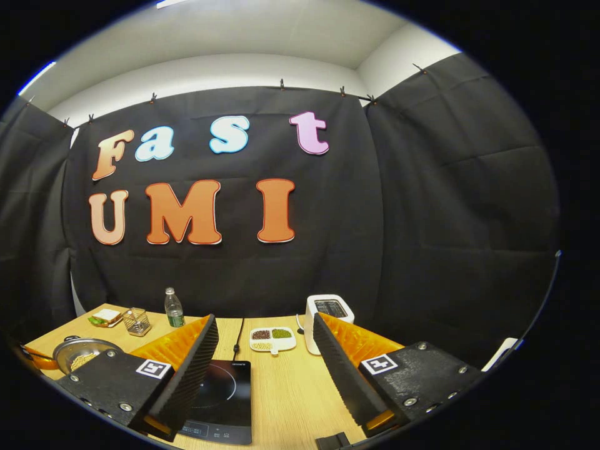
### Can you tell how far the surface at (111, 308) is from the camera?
21.5 inches from the camera.

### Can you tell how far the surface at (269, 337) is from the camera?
22.2 inches from the camera.

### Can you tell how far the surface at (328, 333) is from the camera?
4.6 inches from the camera.

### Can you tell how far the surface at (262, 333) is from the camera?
23.1 inches from the camera.

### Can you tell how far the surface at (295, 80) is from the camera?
36.7 inches from the camera.

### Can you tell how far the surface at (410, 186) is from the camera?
32.1 inches from the camera.

